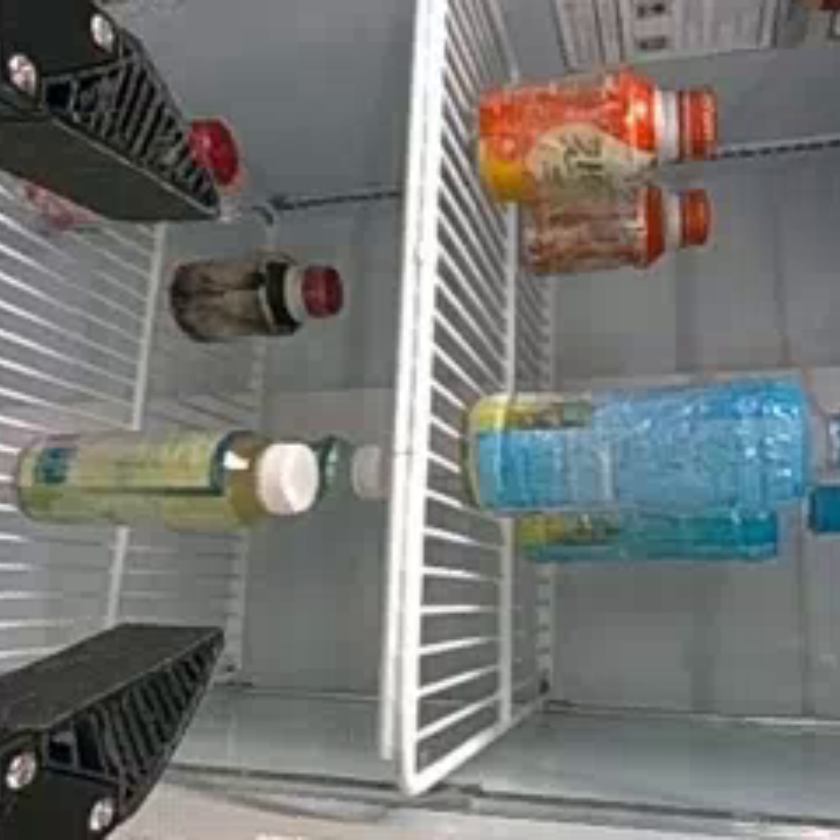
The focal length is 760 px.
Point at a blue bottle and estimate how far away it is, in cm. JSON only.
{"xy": [705, 449], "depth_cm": 35.5}
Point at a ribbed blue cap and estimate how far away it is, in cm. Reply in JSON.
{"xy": [831, 505], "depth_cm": 45.8}
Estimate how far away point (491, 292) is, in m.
0.472
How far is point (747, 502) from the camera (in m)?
0.359
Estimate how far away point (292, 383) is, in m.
0.730
